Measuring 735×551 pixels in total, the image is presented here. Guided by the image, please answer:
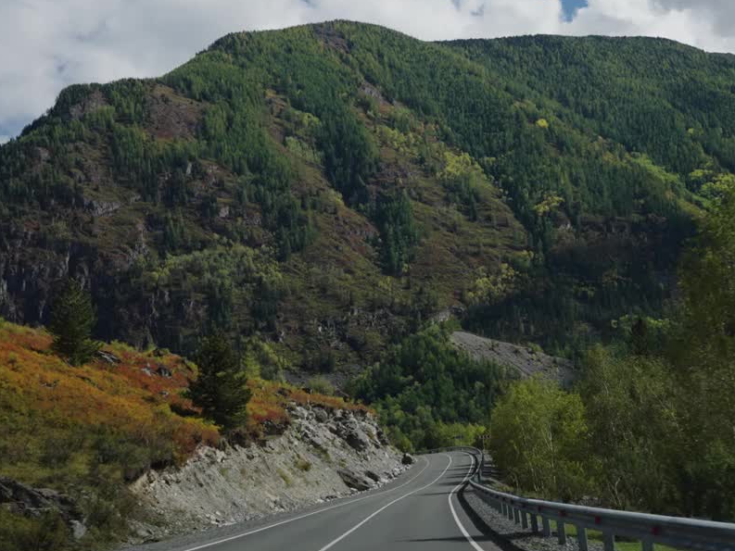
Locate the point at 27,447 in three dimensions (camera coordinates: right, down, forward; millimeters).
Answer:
(-11238, 5691, 24692)

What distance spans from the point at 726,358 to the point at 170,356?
55147 mm

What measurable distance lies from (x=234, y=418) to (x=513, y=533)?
2800 centimetres

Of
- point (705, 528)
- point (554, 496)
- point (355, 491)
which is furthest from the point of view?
point (355, 491)

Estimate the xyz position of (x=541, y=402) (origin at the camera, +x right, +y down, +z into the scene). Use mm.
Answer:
(13287, 9654, 56059)

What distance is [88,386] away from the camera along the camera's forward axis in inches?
1469

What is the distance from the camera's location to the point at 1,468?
22.0 m

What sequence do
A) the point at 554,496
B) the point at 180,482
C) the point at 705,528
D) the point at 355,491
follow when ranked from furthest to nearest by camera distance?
the point at 355,491, the point at 554,496, the point at 180,482, the point at 705,528

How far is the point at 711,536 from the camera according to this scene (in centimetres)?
786

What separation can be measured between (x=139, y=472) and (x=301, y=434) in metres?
34.4

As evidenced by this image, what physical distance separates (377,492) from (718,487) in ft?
135

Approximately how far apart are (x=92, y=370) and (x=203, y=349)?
6.57m

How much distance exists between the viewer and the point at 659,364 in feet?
142

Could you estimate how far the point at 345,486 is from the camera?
2456 inches

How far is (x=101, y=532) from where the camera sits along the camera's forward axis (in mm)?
21299

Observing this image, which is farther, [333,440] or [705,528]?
[333,440]

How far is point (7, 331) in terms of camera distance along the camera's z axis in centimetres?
4940

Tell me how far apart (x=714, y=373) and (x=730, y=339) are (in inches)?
42.1

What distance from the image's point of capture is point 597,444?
135ft

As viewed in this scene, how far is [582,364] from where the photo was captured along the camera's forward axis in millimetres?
60977

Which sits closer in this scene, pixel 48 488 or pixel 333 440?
pixel 48 488

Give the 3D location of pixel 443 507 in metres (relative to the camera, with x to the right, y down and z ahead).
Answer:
(3.52, 10.67, 34.15)
